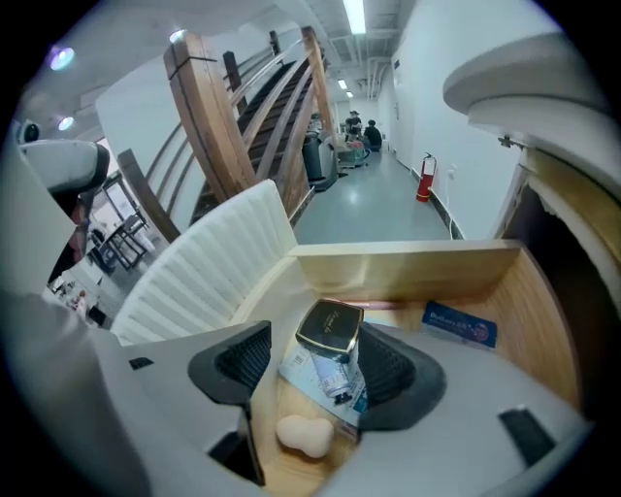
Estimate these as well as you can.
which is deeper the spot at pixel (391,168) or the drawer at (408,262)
The spot at pixel (391,168), by depth.
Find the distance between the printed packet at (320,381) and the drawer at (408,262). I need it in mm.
Estimated: 153 millimetres.
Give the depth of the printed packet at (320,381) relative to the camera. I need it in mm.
Somewhere near 127 millimetres.
